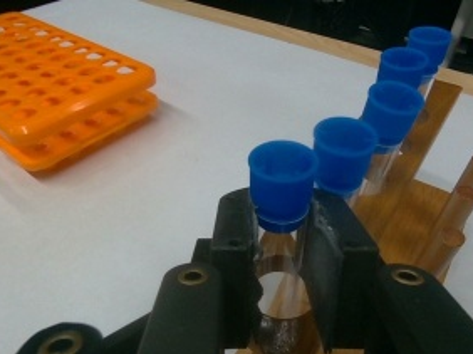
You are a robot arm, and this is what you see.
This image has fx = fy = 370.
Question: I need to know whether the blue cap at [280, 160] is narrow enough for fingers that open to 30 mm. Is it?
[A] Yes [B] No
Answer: [A] Yes

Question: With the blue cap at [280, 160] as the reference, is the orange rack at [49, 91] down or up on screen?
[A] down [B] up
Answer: [B] up

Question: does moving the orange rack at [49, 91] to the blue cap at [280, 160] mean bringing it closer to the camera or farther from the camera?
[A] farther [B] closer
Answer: [B] closer

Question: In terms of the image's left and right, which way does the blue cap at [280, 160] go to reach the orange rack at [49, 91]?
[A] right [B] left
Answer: [B] left

